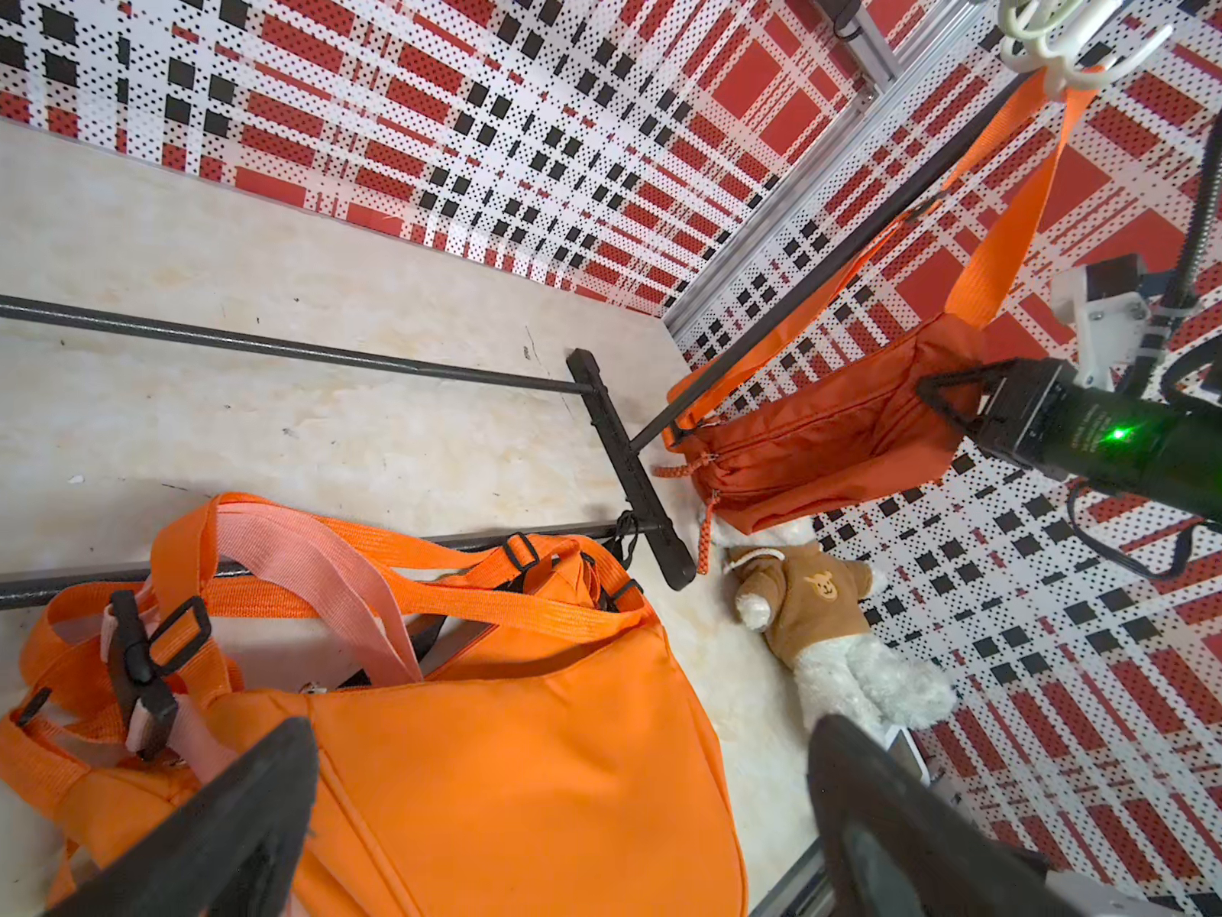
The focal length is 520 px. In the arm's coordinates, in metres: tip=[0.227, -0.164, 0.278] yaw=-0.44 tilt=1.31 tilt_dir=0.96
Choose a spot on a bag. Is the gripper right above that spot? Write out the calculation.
Bag: pixel (525, 785)
Spot straight below the gripper: (325, 877)
Gap right in the image ≈ 0.086 m
Gap up in the image ≈ 0.042 m
Image right, in the arm's axes = (cos(yaw), sin(yaw)) = (cos(-0.44), sin(-0.44)) = (0.905, -0.426)
Image up, in the arm's axes = (-sin(yaw), cos(yaw)) = (0.426, 0.905)
Move = gap right · image right + gap up · image up = 0.086 · (0.905, -0.426) + 0.042 · (0.426, 0.905) = (0.096, 0.001) m
Goal = tip + move = (0.227, -0.164) + (0.096, 0.001) = (0.323, -0.163) m
Distance to move = √(0.096² + 0.001²) = 0.096 m
Lined up (within 0.02 m)? 0.096 ≥ 0.02, so no
